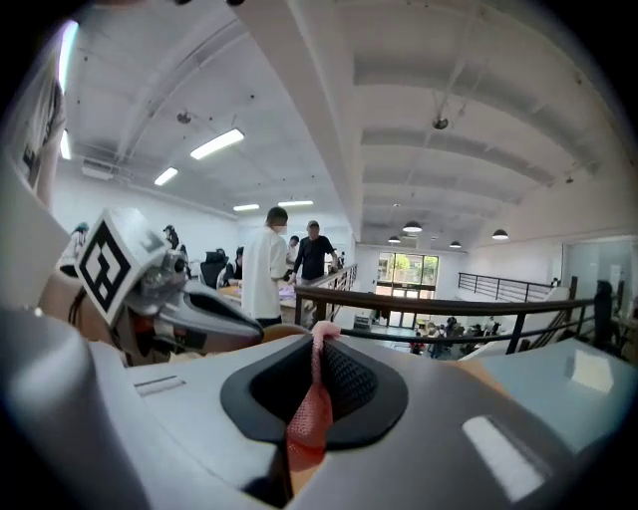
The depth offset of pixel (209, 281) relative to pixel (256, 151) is -1.34 metres.
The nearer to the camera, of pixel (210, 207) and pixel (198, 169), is pixel (198, 169).
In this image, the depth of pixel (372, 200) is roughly 5.38 metres.
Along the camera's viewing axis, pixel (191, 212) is 4.82 metres out.
